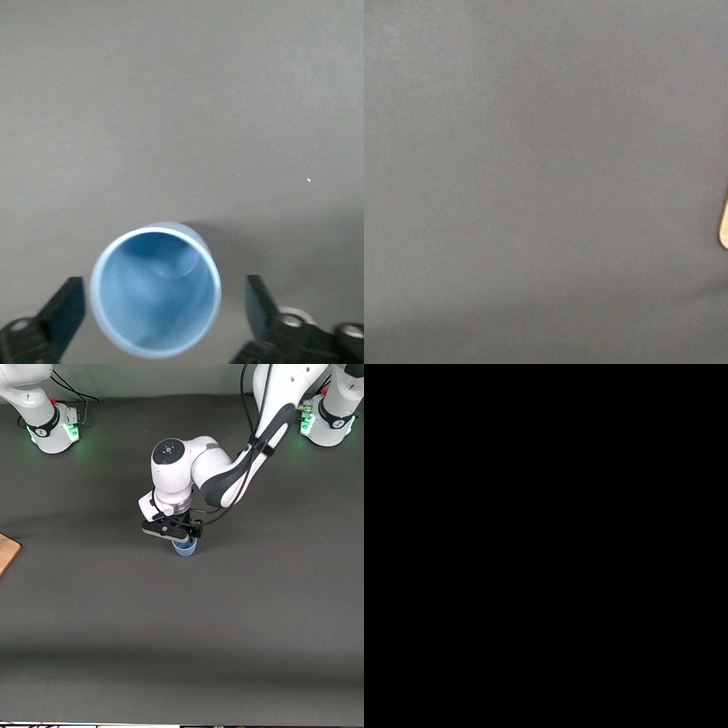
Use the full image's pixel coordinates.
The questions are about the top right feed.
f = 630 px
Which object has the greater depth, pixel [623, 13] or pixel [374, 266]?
Pixel [374, 266]
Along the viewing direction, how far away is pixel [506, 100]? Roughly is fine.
About 56 centimetres
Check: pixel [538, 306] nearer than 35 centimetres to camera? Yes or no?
No
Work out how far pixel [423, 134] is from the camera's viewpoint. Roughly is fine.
About 58 centimetres
